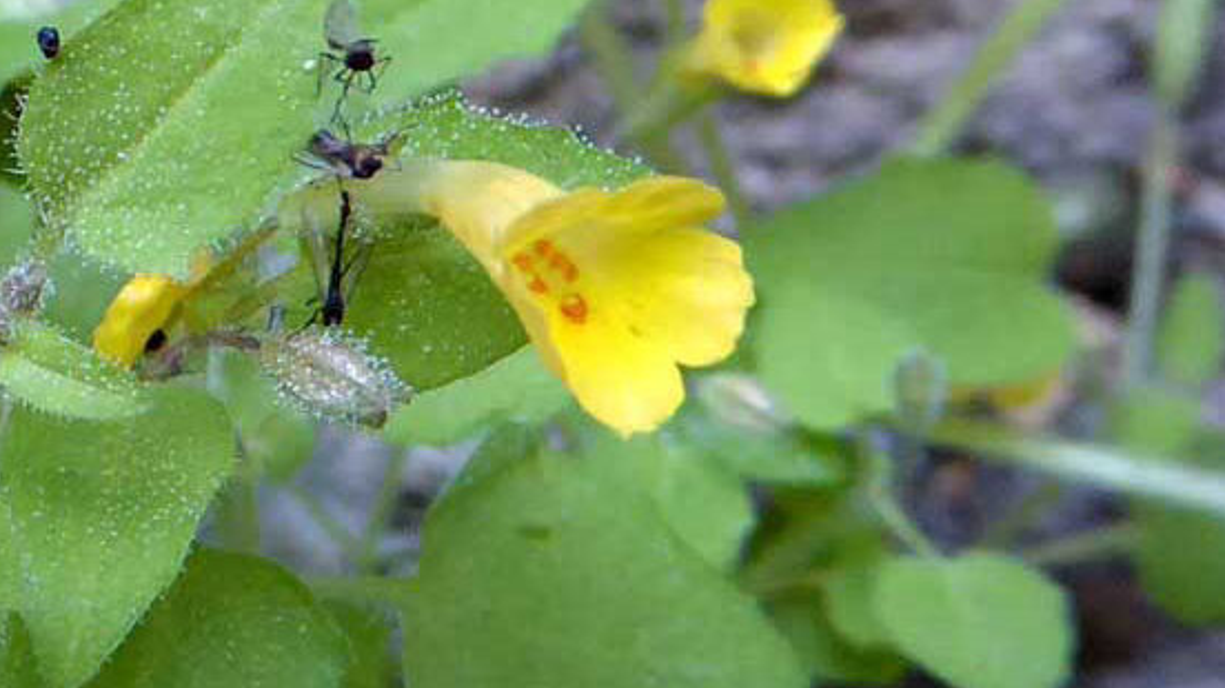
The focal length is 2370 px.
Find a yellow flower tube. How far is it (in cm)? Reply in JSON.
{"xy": [593, 274], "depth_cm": 11.5}
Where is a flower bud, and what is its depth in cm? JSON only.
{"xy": [333, 376], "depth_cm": 10.7}
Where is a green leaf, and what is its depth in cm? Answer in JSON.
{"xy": [194, 89], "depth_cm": 11.2}
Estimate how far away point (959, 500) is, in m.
0.198
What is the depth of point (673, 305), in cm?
11.5
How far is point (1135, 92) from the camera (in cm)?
19.5
